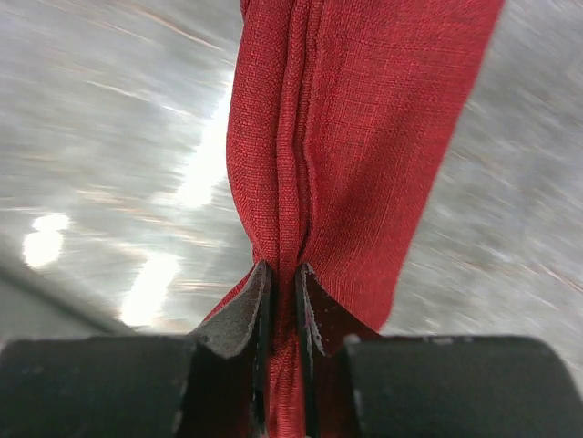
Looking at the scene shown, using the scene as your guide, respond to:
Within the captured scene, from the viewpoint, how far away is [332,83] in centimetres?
13.0

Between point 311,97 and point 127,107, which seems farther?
point 127,107

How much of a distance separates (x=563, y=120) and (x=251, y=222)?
13.1 cm

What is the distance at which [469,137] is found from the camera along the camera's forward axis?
15.0 cm

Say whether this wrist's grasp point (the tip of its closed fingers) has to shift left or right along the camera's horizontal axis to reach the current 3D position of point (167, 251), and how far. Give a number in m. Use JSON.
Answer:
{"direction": "left", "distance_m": 0.066}

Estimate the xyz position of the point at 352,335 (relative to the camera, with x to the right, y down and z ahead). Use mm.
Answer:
(13, 25, 76)

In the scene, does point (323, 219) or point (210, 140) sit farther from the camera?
point (210, 140)

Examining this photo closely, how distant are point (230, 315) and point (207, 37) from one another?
0.124 metres

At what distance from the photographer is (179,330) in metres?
0.214

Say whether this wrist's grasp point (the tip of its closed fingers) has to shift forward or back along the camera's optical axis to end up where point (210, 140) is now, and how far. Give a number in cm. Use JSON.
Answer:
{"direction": "forward", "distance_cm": 2.1}

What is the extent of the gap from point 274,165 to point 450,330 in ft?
0.420

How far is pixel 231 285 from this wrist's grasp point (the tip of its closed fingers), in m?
0.058

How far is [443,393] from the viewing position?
0.031 meters

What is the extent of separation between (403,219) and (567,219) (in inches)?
2.90

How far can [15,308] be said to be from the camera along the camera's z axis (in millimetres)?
231

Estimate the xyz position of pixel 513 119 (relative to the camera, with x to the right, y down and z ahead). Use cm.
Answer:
(9.1, -4.1, 14.4)

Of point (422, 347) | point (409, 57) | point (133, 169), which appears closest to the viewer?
point (422, 347)

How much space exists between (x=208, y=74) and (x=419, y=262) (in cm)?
13.2

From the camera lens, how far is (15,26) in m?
0.168

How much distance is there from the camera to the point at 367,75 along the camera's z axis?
13.0 centimetres

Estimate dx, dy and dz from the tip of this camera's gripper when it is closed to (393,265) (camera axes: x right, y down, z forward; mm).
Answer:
(49, 0, 12)

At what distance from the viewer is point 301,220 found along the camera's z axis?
0.432 ft

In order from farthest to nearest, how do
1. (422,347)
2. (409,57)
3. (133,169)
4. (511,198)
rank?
(133,169) > (511,198) > (409,57) > (422,347)

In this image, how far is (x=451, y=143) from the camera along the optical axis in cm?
15.2

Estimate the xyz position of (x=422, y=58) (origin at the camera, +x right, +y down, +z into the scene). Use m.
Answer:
(0.048, -0.059, 0.129)

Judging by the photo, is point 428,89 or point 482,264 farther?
point 482,264

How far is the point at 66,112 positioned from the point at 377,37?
154mm
